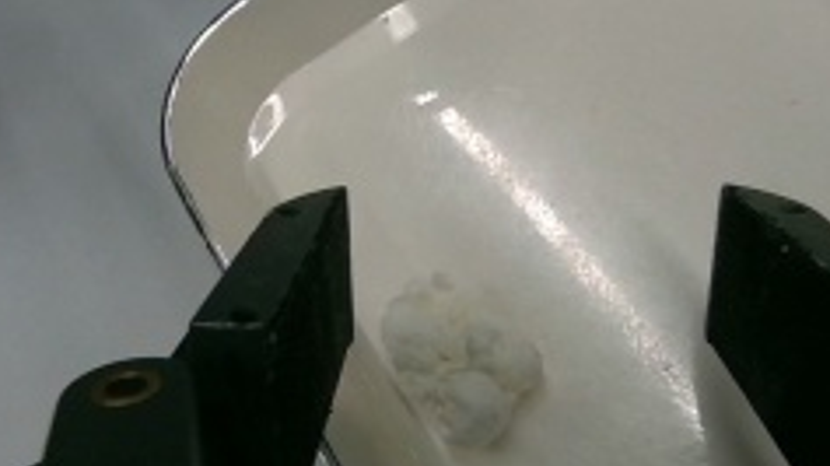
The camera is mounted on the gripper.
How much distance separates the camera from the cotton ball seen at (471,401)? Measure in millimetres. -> I'd say 110 mm.
